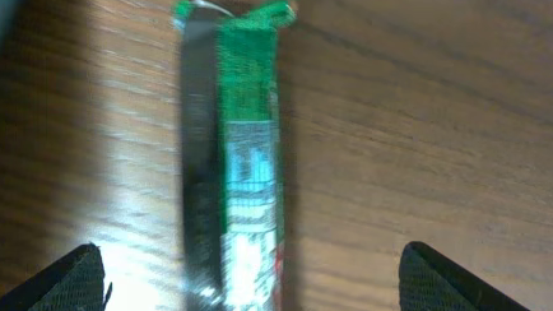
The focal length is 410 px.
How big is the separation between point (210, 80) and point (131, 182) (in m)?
0.050

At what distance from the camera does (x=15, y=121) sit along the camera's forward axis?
0.133 metres

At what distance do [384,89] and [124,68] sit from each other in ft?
0.289

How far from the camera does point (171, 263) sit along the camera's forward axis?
14.7cm

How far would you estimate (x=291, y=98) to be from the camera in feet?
0.459

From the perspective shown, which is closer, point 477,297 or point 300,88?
point 477,297

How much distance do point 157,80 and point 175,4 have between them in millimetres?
26

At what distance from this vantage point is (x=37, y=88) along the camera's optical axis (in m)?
0.132

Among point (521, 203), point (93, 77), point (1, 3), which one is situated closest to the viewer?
point (1, 3)

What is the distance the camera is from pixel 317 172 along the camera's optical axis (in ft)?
0.477

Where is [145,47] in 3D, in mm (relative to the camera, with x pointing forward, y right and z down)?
(133, -44, -36)

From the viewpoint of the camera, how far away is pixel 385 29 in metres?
0.139

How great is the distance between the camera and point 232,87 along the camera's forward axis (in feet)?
0.380

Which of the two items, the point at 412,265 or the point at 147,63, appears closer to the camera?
the point at 412,265

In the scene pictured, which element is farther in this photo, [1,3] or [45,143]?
[45,143]

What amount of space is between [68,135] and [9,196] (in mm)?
30

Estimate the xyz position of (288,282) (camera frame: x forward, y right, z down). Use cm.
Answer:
(15.2, 0.4, 4.5)

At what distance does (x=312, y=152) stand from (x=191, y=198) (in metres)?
0.046

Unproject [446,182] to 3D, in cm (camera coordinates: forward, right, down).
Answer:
(15.0, 5.9, 0.9)

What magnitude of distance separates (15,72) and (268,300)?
0.364ft

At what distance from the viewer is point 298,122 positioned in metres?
0.142

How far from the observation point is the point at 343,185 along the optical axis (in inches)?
5.79

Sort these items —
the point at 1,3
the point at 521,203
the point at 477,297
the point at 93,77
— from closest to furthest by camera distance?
the point at 477,297 < the point at 1,3 < the point at 93,77 < the point at 521,203
